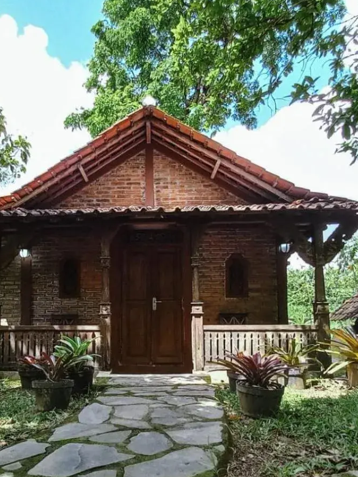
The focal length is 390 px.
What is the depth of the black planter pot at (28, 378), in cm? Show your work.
Edge pixels: (29, 365), (29, 390)
Physical span ≈ 34.6 cm
Span in the image = 390 - 365 = 25 px
Depth = focal length * physical span / span in the image = 390 * 34.6 / 25 = 539.8 cm
